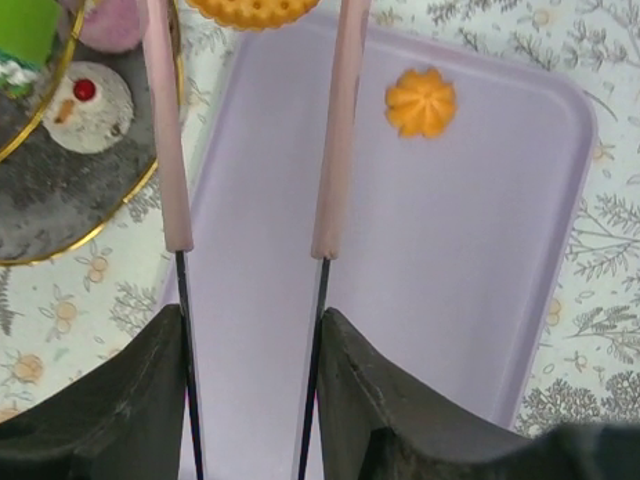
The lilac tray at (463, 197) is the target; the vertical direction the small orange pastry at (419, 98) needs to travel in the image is down.
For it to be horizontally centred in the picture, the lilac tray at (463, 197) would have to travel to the left.
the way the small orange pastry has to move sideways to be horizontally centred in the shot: left.
